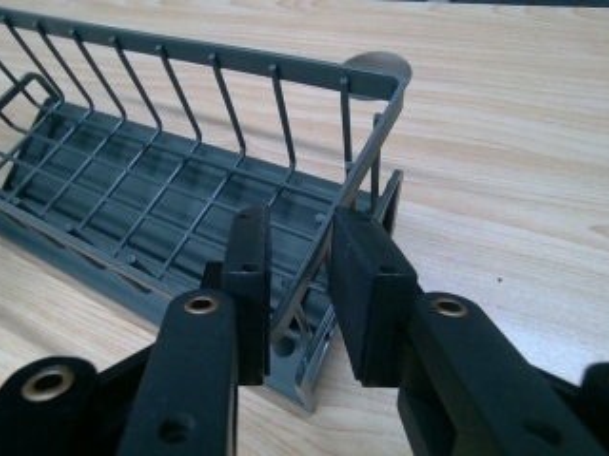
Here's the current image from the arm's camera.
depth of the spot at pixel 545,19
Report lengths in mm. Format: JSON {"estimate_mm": 287}
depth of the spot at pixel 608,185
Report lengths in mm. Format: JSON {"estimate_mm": 218}
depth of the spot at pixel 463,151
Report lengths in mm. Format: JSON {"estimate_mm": 240}
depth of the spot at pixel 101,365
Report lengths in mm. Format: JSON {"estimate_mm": 198}
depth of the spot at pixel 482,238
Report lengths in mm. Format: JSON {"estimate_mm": 211}
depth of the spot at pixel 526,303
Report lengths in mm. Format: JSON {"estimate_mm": 192}
